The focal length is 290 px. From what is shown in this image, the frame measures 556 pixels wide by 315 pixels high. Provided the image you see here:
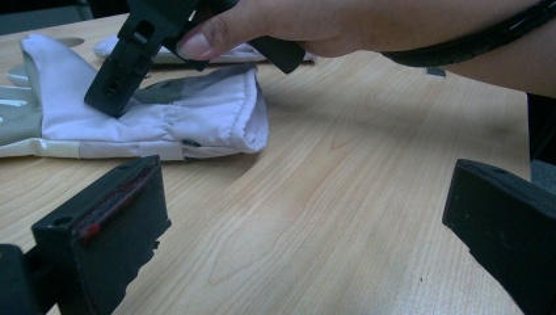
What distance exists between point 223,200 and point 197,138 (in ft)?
0.137

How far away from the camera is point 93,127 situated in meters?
0.184

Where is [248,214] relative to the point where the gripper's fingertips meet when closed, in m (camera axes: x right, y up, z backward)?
(-0.027, -0.025, -0.050)

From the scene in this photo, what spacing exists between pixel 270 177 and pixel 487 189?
5.05 inches

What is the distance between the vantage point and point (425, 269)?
5.54 inches

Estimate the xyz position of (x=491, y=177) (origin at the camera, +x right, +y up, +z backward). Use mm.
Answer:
(56, -5, -75)

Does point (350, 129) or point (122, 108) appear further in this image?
point (350, 129)

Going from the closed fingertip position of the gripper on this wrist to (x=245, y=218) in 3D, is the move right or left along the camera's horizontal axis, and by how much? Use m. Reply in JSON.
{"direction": "left", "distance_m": 0.028}

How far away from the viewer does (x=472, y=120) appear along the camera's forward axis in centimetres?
26.0

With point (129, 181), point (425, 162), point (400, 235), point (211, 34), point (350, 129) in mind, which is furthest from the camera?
point (350, 129)

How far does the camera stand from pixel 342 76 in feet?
1.065

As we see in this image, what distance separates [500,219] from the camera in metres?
0.071

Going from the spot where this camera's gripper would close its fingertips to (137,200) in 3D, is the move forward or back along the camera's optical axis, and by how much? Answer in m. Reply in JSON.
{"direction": "back", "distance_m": 0.039}

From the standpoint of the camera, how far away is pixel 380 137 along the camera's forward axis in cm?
23.1

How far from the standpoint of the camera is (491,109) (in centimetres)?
27.6

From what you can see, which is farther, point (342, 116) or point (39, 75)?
point (342, 116)

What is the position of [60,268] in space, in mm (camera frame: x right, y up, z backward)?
(-42, -22, -55)

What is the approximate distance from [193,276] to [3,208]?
4.75 inches

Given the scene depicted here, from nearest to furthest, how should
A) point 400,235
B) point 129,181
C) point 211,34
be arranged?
point 129,181, point 400,235, point 211,34

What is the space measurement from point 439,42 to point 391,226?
0.380 feet

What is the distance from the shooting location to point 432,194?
18.2 cm

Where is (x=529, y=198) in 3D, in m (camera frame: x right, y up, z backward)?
(0.057, -0.009, -0.064)

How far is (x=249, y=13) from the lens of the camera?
170 millimetres

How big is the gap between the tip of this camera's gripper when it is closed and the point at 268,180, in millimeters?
74

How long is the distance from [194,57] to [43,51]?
0.345ft

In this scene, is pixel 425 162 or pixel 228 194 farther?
pixel 425 162

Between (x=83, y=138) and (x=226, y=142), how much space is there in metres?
0.094
